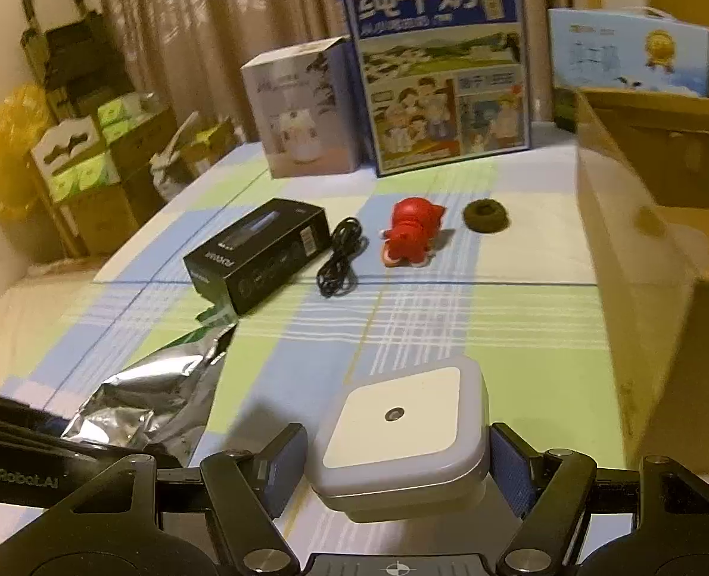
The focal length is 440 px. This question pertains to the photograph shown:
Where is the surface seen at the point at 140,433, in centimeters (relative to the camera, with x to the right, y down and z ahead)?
(-9.6, 6.2, 17.5)

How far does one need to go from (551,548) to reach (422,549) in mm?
161

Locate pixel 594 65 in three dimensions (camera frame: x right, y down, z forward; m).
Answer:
(0.322, -0.319, 0.500)

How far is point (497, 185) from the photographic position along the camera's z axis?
1.615 feet

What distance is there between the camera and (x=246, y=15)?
143.9cm

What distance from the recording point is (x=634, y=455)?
0.178 meters

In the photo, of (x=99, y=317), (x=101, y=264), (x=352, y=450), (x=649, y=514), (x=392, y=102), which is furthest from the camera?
(x=101, y=264)

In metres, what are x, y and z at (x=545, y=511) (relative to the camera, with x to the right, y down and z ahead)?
(0.032, 0.037, 0.064)

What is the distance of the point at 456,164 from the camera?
0.559 m

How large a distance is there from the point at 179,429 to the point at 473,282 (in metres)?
0.256

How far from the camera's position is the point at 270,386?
306 mm

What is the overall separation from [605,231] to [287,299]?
0.867ft

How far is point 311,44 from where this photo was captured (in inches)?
21.21

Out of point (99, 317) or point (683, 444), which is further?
point (99, 317)

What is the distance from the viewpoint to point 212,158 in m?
1.172

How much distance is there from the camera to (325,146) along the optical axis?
587 mm

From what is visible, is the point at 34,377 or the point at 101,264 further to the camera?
the point at 101,264

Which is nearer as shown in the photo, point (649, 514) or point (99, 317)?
point (649, 514)

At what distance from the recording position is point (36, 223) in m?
1.340

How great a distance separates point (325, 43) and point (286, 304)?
14.33 inches

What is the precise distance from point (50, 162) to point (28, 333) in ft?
1.945

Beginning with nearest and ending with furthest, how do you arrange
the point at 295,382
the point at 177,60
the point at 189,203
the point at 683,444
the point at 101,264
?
1. the point at 683,444
2. the point at 295,382
3. the point at 189,203
4. the point at 101,264
5. the point at 177,60

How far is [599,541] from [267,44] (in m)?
1.758
